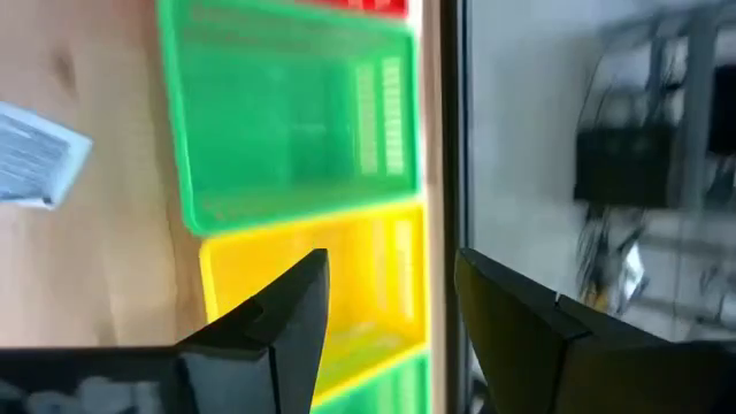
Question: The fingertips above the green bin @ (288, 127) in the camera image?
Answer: no

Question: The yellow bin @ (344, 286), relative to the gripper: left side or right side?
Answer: left

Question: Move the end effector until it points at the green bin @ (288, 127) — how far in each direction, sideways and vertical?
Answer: 6.4cm to the left / 1.5cm up

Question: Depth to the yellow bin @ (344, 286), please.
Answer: 29.6cm

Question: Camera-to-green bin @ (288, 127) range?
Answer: 25.6cm

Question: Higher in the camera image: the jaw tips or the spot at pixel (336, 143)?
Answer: the spot at pixel (336, 143)

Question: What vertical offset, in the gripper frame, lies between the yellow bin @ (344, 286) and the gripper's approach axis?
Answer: 10.9cm down

